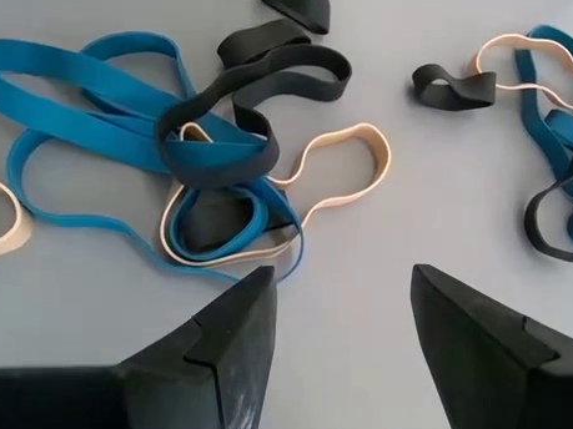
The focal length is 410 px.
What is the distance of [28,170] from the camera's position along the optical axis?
0.204 metres

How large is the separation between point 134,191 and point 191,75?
78 mm

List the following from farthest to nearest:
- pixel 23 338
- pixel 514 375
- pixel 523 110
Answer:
pixel 523 110
pixel 23 338
pixel 514 375

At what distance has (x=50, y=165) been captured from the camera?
207 mm

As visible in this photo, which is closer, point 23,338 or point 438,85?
point 23,338

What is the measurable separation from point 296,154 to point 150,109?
0.083 metres

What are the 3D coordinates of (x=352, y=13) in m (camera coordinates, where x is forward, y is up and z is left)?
(0.281, 0.141, -0.047)

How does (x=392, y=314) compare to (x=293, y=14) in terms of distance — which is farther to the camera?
(x=293, y=14)

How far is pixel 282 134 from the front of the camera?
0.789 feet

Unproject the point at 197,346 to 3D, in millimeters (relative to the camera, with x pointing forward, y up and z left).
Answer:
(65, -21, 14)

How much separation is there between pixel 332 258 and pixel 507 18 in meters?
0.255

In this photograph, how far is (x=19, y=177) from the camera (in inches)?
7.91

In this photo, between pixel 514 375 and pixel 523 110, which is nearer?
pixel 514 375

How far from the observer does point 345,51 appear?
269mm

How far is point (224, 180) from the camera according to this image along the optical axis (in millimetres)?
190

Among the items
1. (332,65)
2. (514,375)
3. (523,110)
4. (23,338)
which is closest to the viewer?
(514,375)

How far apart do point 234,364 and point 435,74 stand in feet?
0.793

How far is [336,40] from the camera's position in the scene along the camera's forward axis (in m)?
0.271

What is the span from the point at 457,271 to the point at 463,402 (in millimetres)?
174

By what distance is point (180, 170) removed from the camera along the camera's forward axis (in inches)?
7.43

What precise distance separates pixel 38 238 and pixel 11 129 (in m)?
0.059

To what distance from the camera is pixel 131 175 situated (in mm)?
214

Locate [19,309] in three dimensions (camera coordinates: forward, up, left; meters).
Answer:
(0.185, -0.042, 0.118)
